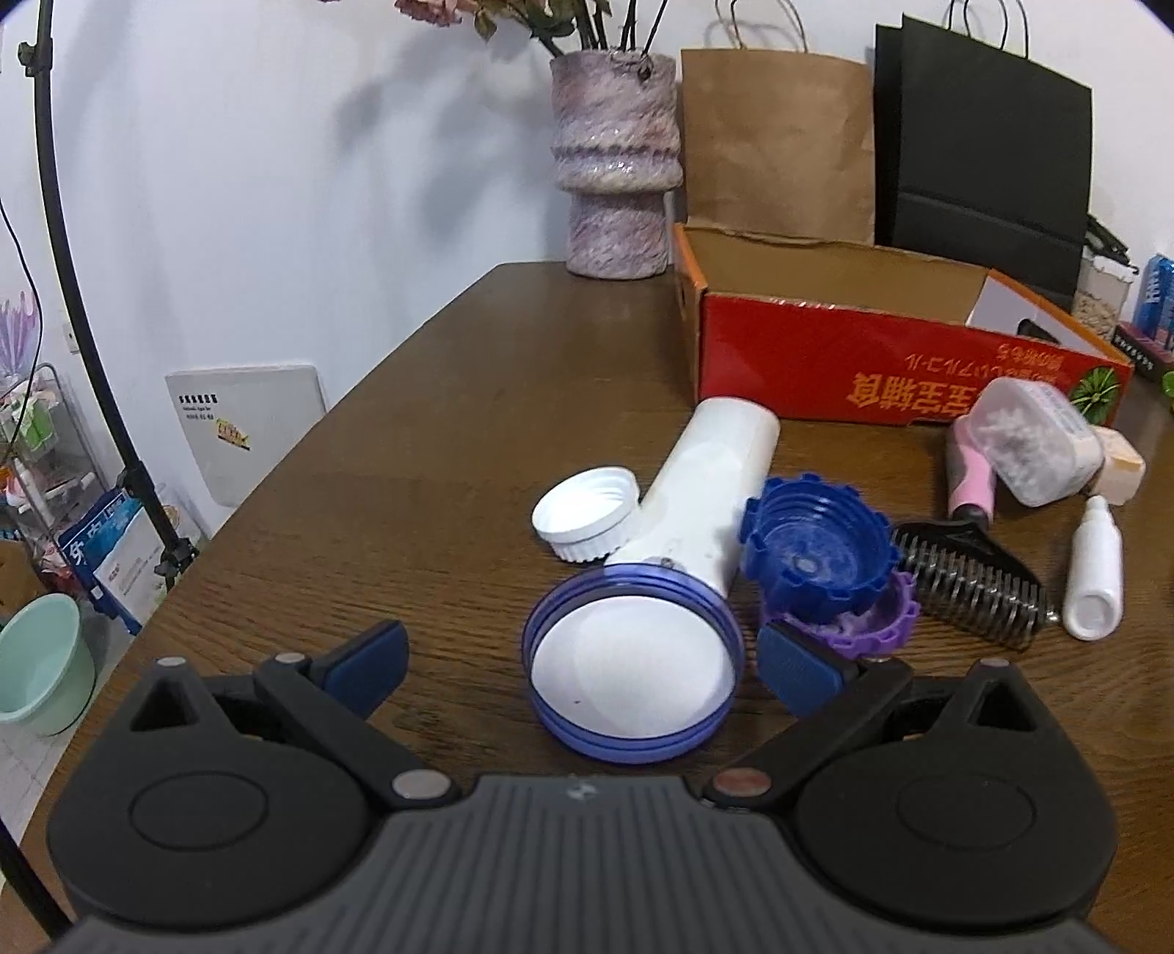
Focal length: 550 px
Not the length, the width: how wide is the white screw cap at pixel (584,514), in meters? 0.040 m
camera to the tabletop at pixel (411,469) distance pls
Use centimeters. 27.0 cm
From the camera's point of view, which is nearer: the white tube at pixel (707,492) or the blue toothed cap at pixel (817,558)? the blue toothed cap
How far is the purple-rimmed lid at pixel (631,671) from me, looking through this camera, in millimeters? 161 mm
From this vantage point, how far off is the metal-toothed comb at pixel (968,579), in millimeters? 163 mm
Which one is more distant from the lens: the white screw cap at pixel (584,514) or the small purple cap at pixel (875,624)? the white screw cap
